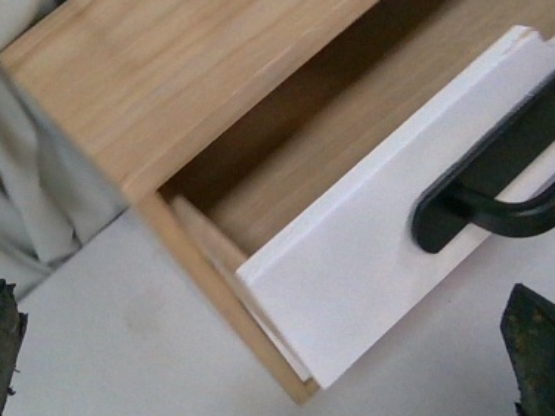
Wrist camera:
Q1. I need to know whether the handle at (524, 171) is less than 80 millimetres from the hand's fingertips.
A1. Nope

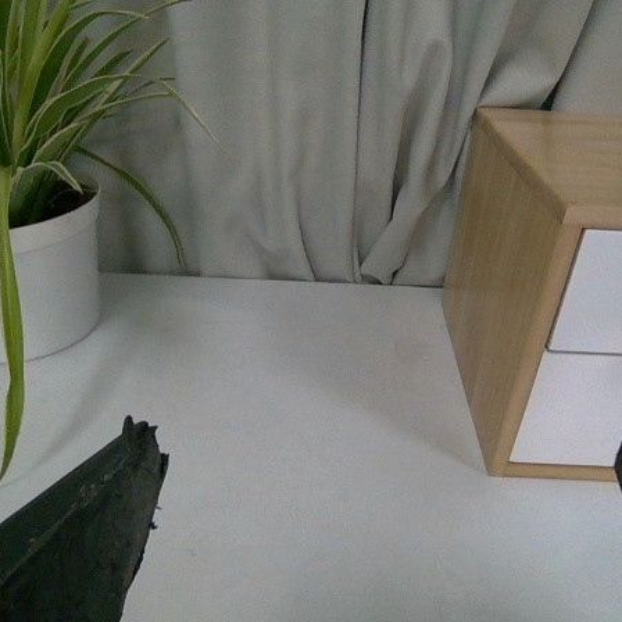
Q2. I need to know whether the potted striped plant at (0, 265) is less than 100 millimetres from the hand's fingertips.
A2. Nope

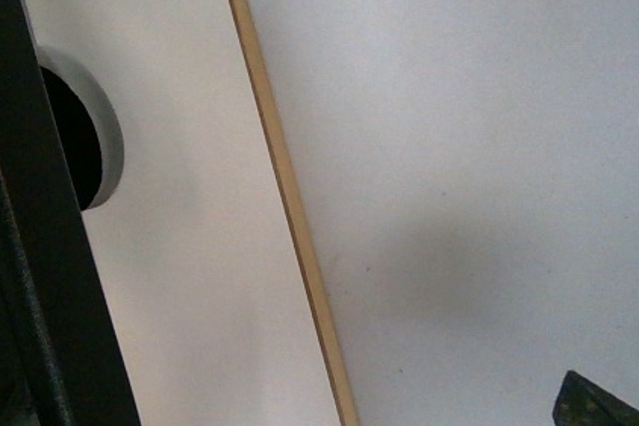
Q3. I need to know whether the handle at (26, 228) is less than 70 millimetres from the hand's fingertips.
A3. Yep

